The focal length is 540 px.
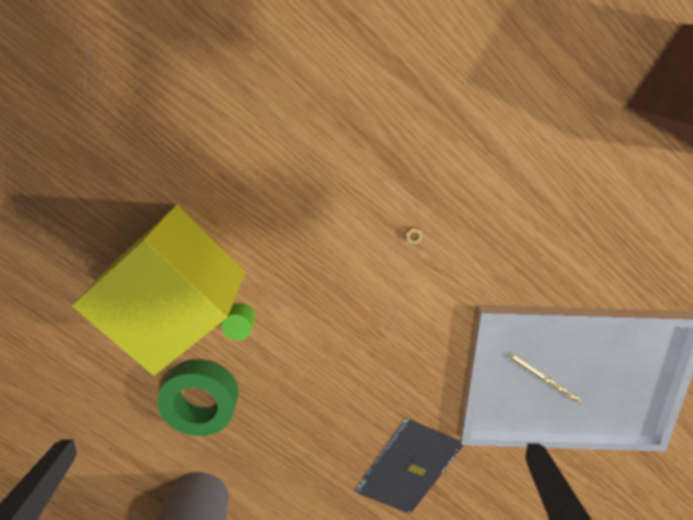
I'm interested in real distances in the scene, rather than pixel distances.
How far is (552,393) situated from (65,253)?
0.357m

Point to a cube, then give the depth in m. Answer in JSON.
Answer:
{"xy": [163, 292], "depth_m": 0.298}

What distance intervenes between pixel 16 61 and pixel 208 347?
215 millimetres

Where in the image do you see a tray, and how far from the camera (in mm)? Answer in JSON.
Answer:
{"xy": [592, 363], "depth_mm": 388}

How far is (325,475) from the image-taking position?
0.434 metres

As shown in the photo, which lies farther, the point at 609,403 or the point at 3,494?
the point at 3,494

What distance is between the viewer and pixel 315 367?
393 millimetres

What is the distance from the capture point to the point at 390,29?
30.2cm

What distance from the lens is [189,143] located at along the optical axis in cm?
32.7

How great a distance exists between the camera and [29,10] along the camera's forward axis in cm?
29.8

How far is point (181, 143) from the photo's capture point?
327 millimetres

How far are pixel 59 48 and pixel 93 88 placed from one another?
2.7 cm

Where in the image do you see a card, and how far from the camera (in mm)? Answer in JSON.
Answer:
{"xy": [409, 465], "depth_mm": 429}

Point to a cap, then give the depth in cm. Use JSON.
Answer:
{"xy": [238, 322], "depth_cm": 35.8}

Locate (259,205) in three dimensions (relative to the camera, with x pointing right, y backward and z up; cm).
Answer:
(-5.6, -34.3, 3.5)

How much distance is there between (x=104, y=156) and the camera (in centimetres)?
33.1

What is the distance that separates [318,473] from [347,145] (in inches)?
10.42

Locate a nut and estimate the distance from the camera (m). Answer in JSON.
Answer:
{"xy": [413, 240], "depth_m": 0.348}

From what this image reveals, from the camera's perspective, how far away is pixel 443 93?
31.6 cm

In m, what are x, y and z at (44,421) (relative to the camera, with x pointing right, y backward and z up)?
(-0.234, -0.412, -0.125)
